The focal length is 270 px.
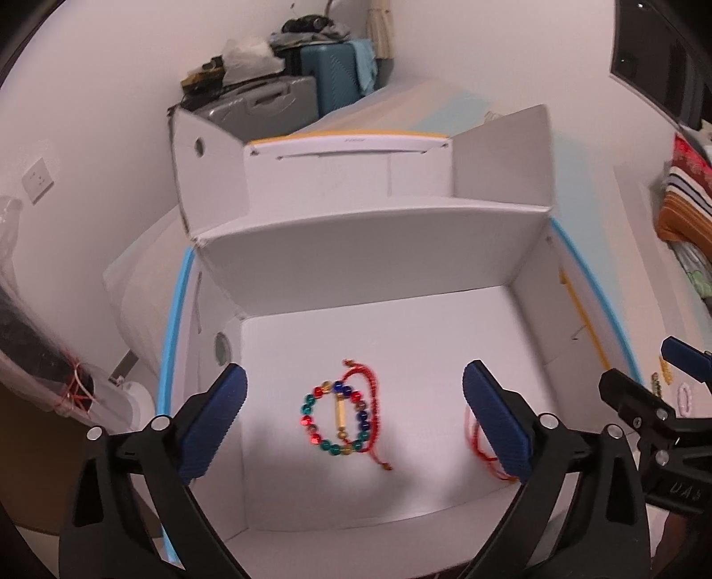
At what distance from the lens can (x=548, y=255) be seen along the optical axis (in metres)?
0.228

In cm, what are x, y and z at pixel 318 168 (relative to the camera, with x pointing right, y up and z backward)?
(-5.3, 19.0, -38.5)

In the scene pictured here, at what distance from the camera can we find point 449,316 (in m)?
0.285

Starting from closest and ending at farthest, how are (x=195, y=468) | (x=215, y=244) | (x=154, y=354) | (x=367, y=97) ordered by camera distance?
1. (x=195, y=468)
2. (x=215, y=244)
3. (x=154, y=354)
4. (x=367, y=97)

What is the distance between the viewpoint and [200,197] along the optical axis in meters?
0.207

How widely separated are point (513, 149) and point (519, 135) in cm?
2.1

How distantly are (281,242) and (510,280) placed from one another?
268 mm

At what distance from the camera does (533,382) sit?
233mm

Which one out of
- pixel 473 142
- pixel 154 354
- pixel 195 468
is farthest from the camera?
pixel 473 142

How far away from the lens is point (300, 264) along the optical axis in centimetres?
23.1

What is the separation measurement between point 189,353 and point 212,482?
0.312ft

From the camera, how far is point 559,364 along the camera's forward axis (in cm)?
21.9

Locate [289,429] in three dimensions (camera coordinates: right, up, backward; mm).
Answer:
(-57, -120, -217)

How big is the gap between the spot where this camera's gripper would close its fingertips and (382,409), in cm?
12.3

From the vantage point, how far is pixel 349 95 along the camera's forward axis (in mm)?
847

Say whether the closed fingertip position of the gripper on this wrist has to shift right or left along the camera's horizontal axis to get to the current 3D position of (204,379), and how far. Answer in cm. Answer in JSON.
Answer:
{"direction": "left", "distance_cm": 11.0}

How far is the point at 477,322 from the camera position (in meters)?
0.279

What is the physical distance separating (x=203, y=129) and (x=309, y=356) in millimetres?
256

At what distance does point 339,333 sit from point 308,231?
0.114m

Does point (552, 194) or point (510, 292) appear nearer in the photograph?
point (552, 194)

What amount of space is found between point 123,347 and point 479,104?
5.367 ft

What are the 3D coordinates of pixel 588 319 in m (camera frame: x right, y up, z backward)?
(0.210, -0.023, -0.178)

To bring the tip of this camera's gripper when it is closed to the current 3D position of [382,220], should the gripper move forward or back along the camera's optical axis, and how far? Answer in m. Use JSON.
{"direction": "forward", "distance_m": 0.076}

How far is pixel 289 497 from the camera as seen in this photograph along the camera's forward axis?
180 mm

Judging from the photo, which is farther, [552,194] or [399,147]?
[399,147]

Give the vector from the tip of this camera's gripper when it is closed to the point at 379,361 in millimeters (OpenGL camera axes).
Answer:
(25, -31, -126)

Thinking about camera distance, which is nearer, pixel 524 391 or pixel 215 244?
pixel 215 244
